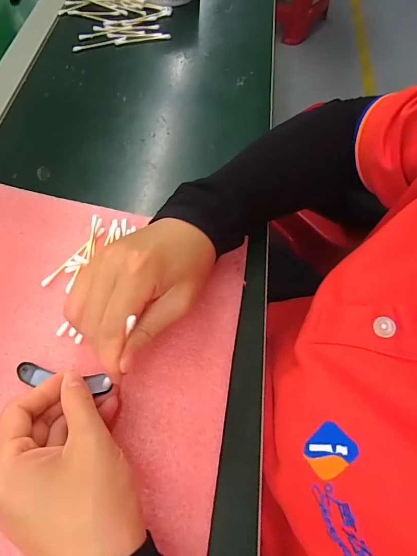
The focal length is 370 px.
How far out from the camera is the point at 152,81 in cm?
41.6

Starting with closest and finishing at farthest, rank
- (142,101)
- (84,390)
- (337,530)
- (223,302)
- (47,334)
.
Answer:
(337,530)
(84,390)
(47,334)
(223,302)
(142,101)

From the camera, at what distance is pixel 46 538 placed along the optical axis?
17.2 centimetres

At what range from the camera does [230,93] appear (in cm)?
43.0

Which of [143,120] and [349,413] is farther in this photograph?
[143,120]

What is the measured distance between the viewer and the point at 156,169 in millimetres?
377

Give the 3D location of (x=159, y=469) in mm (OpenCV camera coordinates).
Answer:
(-36, 119, 248)

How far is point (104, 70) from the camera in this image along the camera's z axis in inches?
16.52

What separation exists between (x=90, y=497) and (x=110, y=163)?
0.299m

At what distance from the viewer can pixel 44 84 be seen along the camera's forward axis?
1.296ft

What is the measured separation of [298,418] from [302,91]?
7.888 ft

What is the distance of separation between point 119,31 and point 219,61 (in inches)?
5.59

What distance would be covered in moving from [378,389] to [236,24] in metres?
0.514

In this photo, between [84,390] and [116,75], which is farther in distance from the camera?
[116,75]

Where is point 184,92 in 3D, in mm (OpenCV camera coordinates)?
(-33, -219, 416)

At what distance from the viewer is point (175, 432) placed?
0.257 metres

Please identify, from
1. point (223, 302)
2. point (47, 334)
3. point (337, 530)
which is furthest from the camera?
point (223, 302)

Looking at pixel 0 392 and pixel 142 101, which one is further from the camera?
pixel 142 101

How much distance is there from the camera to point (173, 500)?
0.798 feet

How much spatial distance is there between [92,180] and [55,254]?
105 mm

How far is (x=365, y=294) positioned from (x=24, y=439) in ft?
0.719

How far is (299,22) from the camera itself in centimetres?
170.8

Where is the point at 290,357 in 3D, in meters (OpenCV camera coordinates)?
(0.052, 0.053, 0.287)
